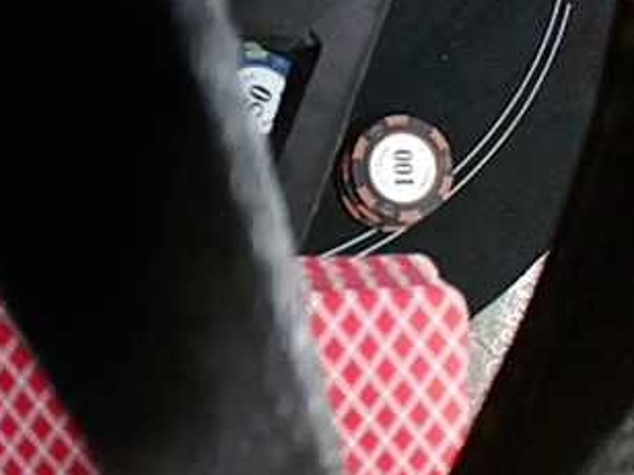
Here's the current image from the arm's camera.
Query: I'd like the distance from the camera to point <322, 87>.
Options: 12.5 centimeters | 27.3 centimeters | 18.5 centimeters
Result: 12.5 centimeters
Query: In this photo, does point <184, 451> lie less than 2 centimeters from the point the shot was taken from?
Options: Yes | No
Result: No
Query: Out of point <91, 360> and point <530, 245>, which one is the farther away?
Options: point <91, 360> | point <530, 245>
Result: point <530, 245>
